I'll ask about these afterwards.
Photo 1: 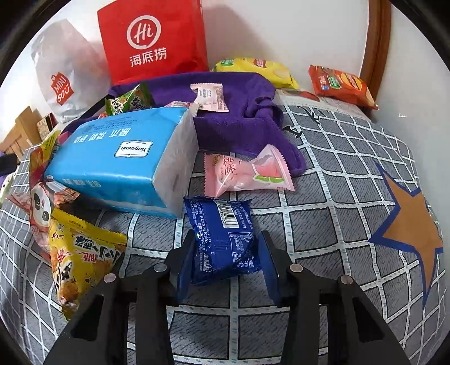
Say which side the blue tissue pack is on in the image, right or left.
left
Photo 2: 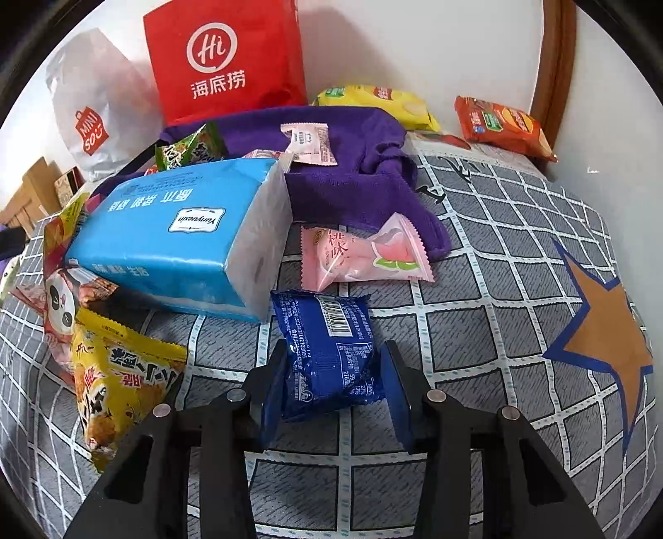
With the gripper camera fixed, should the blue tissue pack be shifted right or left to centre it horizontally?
right
